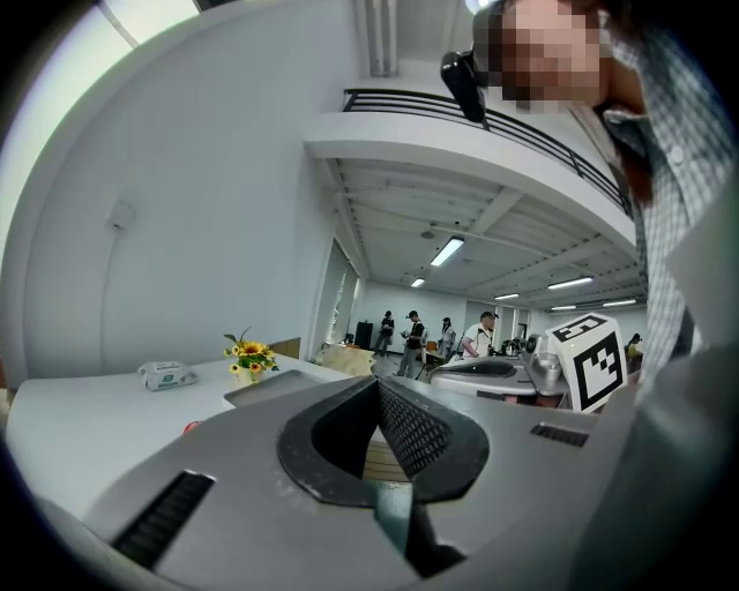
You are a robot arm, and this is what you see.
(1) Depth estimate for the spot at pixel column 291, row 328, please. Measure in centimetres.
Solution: 161.8 centimetres
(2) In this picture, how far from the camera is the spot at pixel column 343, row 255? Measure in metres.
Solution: 3.692 metres
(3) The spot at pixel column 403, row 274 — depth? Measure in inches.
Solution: 194.5 inches
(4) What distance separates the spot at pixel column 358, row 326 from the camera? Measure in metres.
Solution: 4.438 metres
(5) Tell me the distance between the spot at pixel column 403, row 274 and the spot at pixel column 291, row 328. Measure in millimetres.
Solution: 3834 millimetres
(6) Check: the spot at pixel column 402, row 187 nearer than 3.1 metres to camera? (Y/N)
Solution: Y
